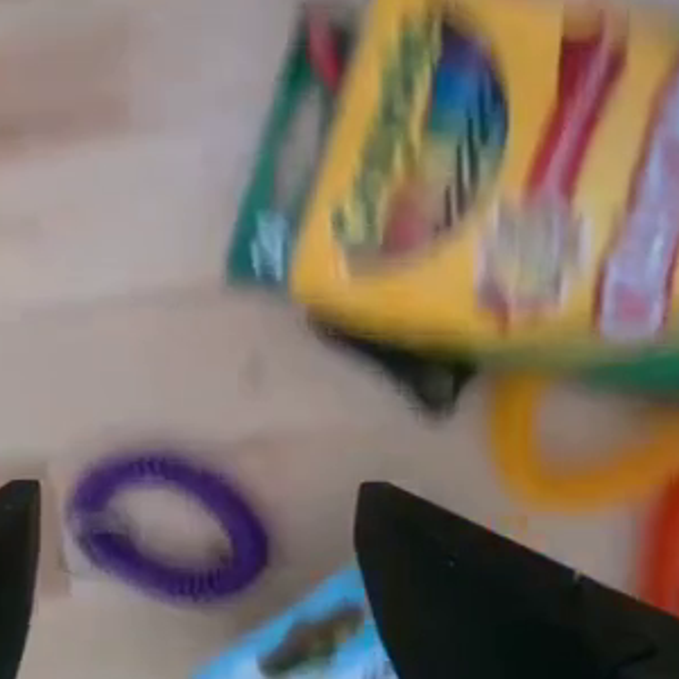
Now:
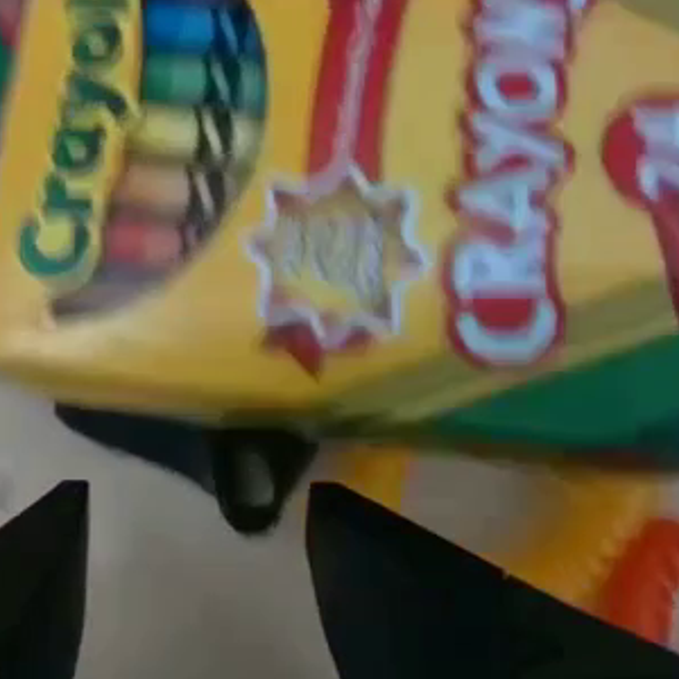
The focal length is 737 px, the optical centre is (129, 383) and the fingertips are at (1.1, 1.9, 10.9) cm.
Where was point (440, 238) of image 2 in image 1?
[601, 253]
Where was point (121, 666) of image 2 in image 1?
[316, 497]
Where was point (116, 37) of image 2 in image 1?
[410, 86]
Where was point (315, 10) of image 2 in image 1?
[550, 83]
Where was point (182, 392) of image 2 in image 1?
[420, 333]
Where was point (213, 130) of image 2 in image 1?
[467, 160]
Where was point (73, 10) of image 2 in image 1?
[385, 63]
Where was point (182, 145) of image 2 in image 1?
[445, 167]
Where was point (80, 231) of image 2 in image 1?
[371, 217]
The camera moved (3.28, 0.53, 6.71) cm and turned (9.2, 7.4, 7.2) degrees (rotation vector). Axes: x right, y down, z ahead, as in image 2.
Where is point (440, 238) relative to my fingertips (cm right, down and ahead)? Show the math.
Match in image 1: (601, 253)
Lens distortion: small
Corrected for the turn = (601, 253) rotated by (-9.2, -7.4, -7.2) degrees = (458, 330)
Parallax in y = 330 - 238 = 92 px
Pixels from centre = 330 - 383 = -53 px
Depth = (focal length × move down - pixels from centre × move ahead) / parallax = (737 × 0.53 - (-53) × 6.71) / 92 = (390.61 - (-355.63)) / 92 = 746.24 / 92 = 8.1 cm
Right of the camera = (x - centre x) × depth / focal length = (440 - 129) × 8.1 / 737 = 3.4 cm
Down from the camera = (y - centre y) × depth / focal length = (238 - 383) × 8.1 / 737 = -1.6 cm
Offset = (right, down, depth) - fingertips = (3.4, -1.6, 8.1) - (1.1, 1.9, 10.9) = (2.3, -3.5, -2.8) cm
Between the fingers? no
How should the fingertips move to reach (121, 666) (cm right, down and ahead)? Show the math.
Match in image 1: (316, 497)
Lens distortion: small
Corrected for the turn = (316, 497) rotated by (-9.2, -7.4, -7.2) degrees = (243, 598)
Parallax in x = 243 - 121 = 122 px
Pixels from centre = 243 - 129 = 114 px
Depth = (focal length × move right - pixels from centre × move ahead) / parallax = (737 × 3.28 - 114 × 6.71) / 122 = (2417.36 - 764.94) / 122 = 1652.42 / 122 = 13.5 cm
Right of the camera = (x - centre x) × depth / focal length = (121 - 129) × 13.5 / 737 = -0.1 cm
Down from the camera = (y - centre y) × depth / focal length = (666 - 383) × 13.5 / 737 = 5.2 cm
Offset = (right, down, depth) - fingertips = (-0.1, 5.2, 13.5) - (1.1, 1.9, 10.9) = (-1.2, 3.3, 2.6) cm
Between the fingers? no
